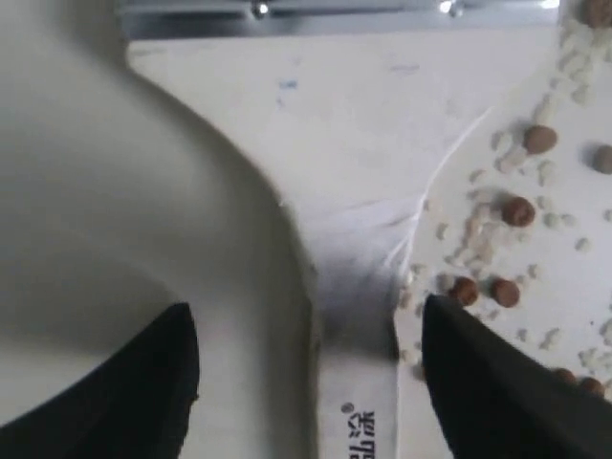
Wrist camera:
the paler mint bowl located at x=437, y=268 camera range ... no paler mint bowl visible
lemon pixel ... no lemon in view
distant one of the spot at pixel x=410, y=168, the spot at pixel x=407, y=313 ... the spot at pixel x=407, y=313
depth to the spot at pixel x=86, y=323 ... 0.12 meters
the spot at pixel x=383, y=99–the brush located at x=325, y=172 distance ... 0.02 meters
